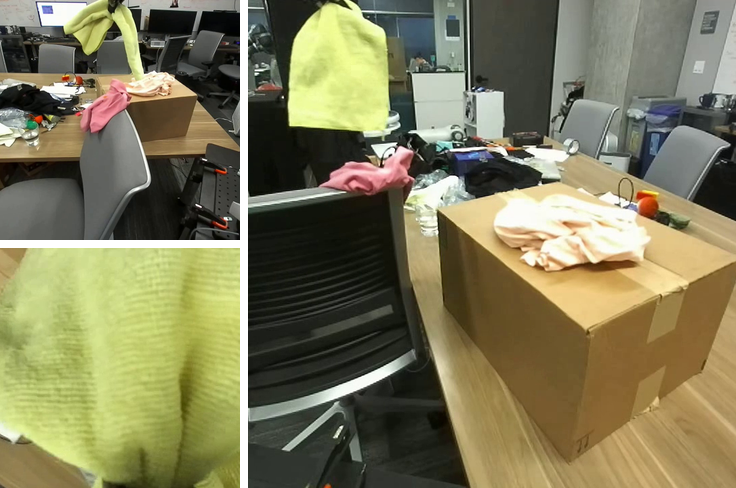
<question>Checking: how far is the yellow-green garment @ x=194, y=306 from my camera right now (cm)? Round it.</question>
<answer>approximately 14 centimeters</answer>
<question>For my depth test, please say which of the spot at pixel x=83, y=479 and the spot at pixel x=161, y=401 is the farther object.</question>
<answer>the spot at pixel x=83, y=479</answer>
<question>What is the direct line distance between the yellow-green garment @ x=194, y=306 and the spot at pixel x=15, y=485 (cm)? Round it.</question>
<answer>approximately 162 centimeters</answer>
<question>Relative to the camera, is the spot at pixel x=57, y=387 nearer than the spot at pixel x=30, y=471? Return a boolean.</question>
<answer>true</answer>
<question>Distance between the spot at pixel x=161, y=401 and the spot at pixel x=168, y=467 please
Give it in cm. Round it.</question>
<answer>approximately 2 centimeters</answer>
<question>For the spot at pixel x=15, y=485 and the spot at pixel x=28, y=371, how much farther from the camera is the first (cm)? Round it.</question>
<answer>approximately 152 centimeters</answer>
